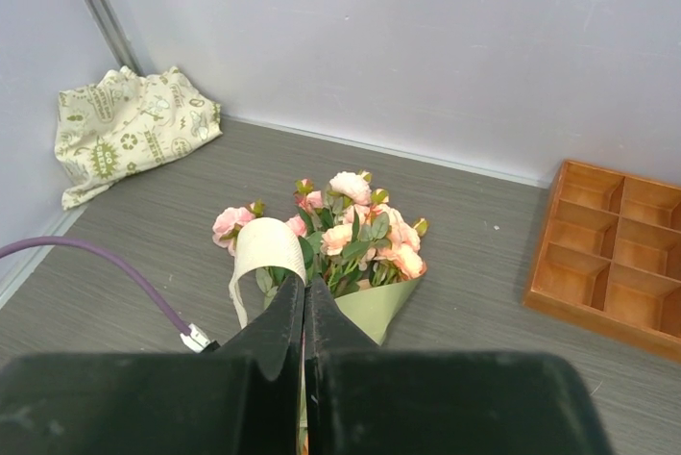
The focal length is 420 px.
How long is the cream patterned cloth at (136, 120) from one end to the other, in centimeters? 29.2
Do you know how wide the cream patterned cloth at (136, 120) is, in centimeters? 20.2
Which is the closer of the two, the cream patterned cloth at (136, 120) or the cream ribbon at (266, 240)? cream ribbon
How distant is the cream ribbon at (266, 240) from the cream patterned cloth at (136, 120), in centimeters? 73.0
